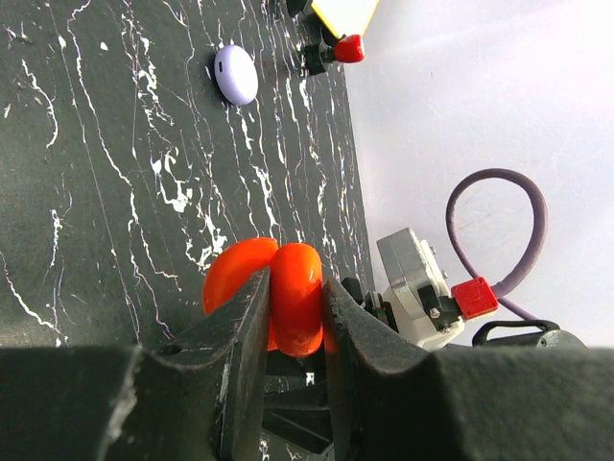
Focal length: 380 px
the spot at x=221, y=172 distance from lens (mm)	314
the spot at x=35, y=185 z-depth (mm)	174
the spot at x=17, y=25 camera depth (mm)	173
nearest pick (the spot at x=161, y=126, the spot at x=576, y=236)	spot at x=161, y=126
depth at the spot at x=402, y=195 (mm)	766
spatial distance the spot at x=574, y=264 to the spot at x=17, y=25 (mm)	838
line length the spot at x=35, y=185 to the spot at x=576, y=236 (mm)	803
